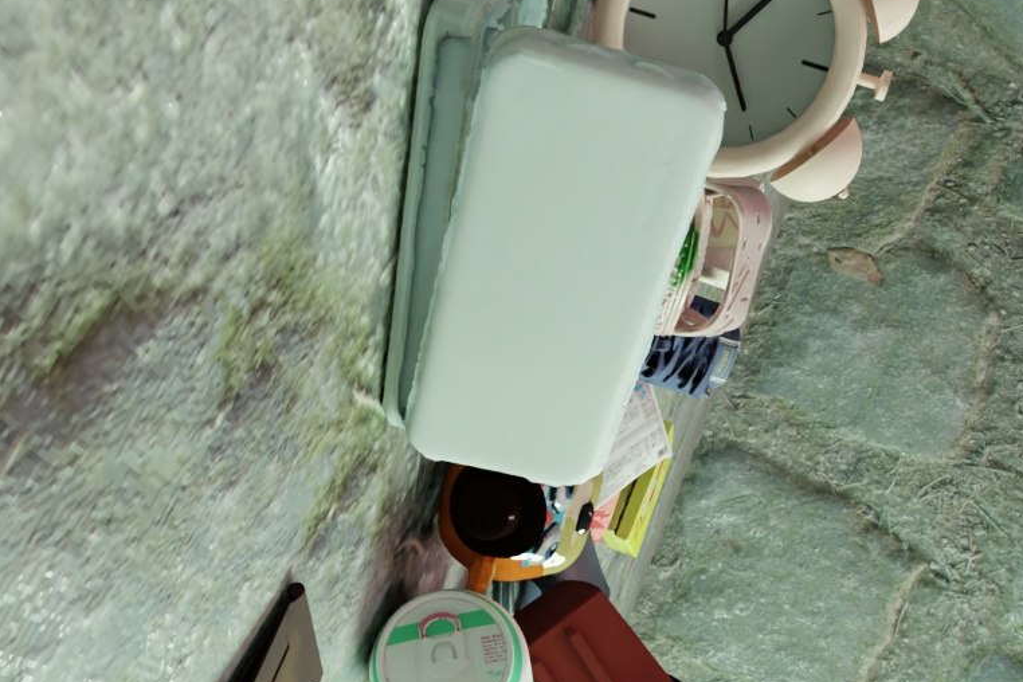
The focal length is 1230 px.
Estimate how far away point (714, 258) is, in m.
0.716
